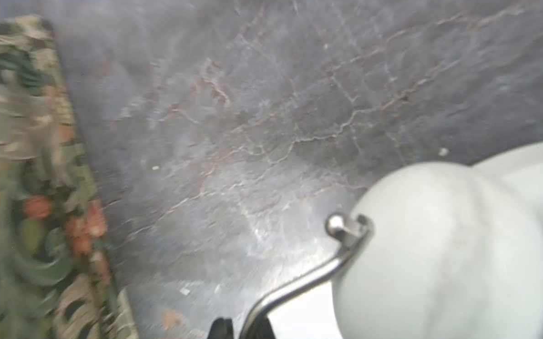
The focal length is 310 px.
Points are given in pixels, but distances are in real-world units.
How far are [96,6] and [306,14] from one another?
117 mm

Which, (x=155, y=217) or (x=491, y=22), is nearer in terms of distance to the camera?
(x=491, y=22)

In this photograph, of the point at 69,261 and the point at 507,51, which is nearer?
the point at 507,51

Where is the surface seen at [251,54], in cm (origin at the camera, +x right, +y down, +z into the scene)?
(-1.0, -4.8, 13.4)

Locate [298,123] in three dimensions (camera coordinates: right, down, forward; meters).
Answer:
(0.011, -0.019, 0.135)

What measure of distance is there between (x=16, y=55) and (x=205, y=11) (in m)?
0.118

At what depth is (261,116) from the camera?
0.140m

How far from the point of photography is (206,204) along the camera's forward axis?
0.162m

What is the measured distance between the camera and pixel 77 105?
176 millimetres

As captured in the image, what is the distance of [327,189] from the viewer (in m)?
0.139

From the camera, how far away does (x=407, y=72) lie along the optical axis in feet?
0.387

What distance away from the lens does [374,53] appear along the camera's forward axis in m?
0.120

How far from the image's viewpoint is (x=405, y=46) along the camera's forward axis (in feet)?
0.380

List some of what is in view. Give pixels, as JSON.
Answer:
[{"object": "pale-green twin-bell alarm clock", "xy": [474, 279]}]

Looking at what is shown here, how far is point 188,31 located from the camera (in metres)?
0.142

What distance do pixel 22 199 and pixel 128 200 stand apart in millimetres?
54

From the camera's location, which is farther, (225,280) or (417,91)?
(225,280)

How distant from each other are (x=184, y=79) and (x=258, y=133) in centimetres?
4.6
